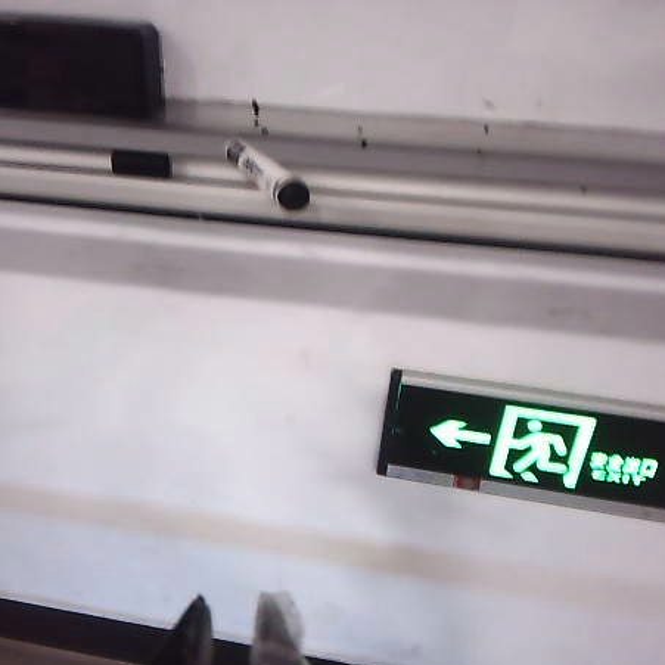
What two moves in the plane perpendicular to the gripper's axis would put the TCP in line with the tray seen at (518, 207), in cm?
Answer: 12.8 right / 4.3 down
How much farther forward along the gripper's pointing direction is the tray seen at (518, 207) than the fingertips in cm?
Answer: 29.6
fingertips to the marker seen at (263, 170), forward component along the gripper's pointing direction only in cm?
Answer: 27.6
